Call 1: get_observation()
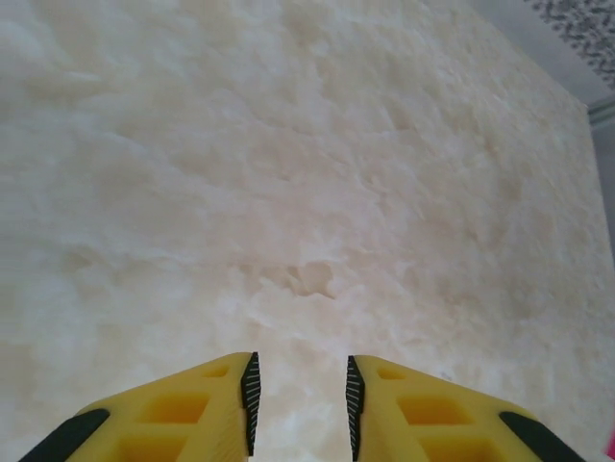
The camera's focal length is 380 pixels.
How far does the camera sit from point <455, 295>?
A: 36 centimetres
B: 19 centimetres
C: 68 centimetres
A

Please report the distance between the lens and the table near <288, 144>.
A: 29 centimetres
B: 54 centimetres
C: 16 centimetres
A

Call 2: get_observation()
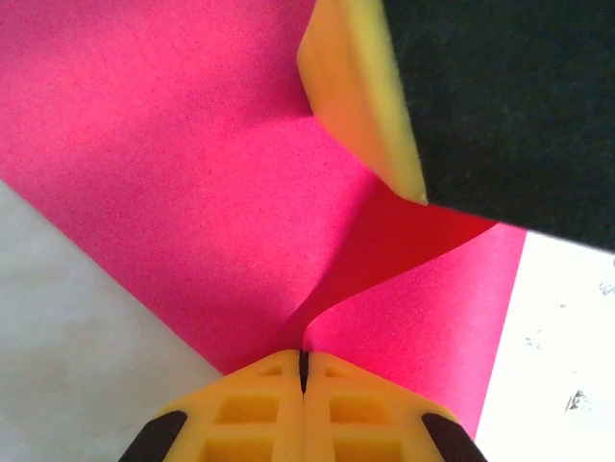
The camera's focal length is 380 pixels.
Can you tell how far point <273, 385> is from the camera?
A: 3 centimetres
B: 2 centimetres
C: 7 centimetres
C

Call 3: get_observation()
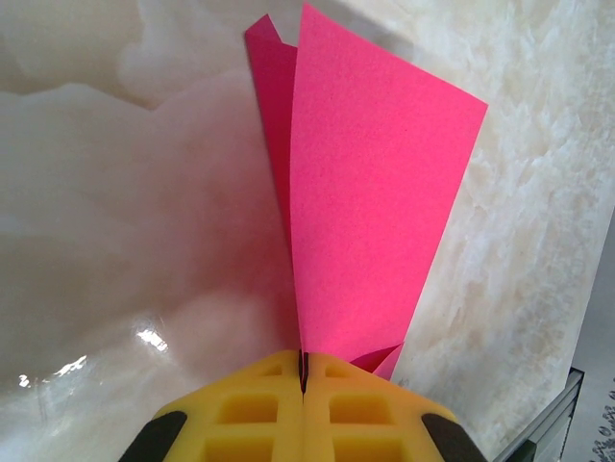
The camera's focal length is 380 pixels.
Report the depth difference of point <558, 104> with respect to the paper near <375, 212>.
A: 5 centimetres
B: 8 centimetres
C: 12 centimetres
C

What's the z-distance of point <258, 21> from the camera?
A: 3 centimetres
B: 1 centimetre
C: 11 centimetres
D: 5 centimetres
C

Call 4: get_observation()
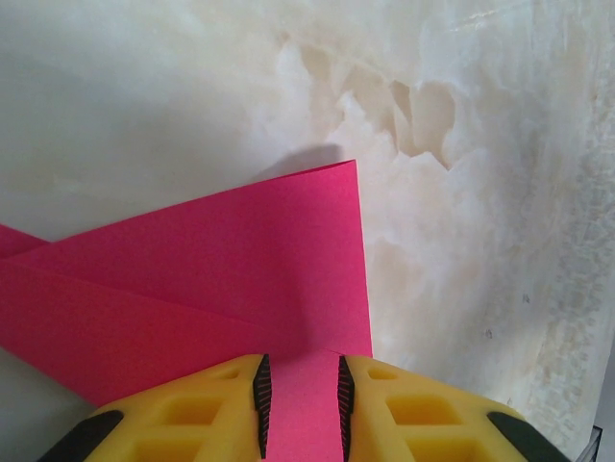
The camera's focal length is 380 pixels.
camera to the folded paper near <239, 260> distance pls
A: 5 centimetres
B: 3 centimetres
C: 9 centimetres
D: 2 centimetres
C

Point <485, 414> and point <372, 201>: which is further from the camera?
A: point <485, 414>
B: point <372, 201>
B

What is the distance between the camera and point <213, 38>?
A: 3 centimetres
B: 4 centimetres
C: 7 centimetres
C

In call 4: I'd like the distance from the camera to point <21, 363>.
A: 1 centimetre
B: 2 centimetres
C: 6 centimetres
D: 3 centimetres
C

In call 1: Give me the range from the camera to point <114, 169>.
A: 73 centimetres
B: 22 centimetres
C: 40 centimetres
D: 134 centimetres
B

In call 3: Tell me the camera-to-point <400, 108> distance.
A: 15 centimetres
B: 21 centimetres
A

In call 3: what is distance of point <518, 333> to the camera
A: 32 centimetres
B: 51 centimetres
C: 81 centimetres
A

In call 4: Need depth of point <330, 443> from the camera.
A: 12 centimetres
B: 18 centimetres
A

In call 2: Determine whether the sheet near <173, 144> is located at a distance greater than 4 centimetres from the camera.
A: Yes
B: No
A

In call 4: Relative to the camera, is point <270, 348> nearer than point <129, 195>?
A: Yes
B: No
B

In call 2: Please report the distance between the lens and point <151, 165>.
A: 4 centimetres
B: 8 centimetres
B

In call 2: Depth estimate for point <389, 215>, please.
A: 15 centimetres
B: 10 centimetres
B

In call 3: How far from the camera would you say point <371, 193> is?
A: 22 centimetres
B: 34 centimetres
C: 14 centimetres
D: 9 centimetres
C

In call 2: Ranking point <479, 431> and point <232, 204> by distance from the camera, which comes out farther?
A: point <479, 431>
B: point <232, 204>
A

